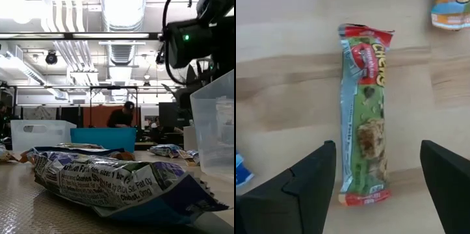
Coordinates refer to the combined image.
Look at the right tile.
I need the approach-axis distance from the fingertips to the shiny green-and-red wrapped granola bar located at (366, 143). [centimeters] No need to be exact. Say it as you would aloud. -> three centimetres
